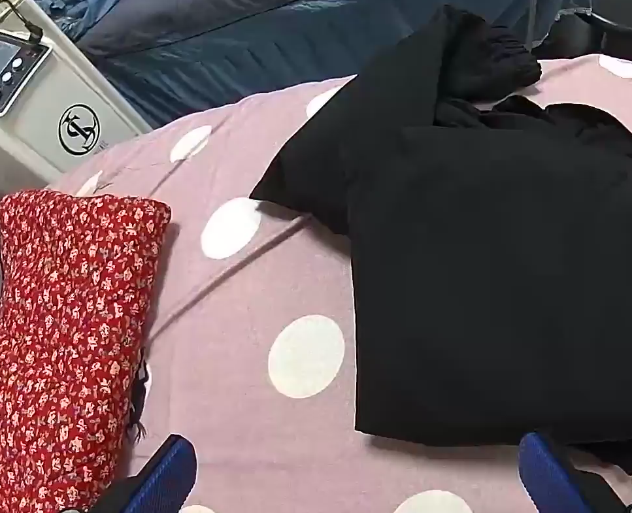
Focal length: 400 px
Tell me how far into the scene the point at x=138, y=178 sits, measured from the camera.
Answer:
That's 54.9 centimeters.
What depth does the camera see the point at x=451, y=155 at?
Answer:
The point at x=451, y=155 sits about 26.1 centimeters away.
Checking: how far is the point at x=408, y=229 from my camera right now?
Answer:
The point at x=408, y=229 sits about 25.6 centimeters away.
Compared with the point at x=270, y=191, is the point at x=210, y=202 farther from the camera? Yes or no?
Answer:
Yes
